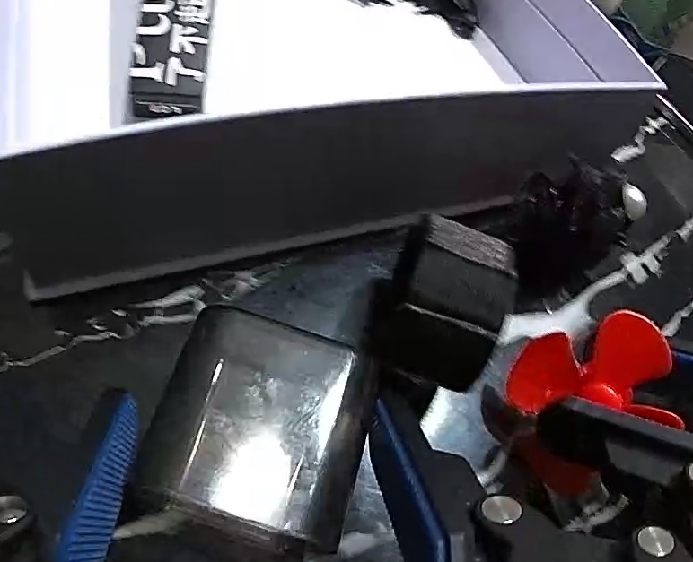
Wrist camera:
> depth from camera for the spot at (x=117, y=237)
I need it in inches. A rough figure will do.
5 in
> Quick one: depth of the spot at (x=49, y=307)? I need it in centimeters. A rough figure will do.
14 cm
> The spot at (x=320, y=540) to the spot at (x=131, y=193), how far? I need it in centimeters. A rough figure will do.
9 cm
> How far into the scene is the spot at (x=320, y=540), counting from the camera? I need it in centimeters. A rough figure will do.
10 cm
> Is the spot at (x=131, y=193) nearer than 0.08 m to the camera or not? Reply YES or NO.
NO
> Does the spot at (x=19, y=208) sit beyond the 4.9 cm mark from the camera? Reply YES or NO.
YES
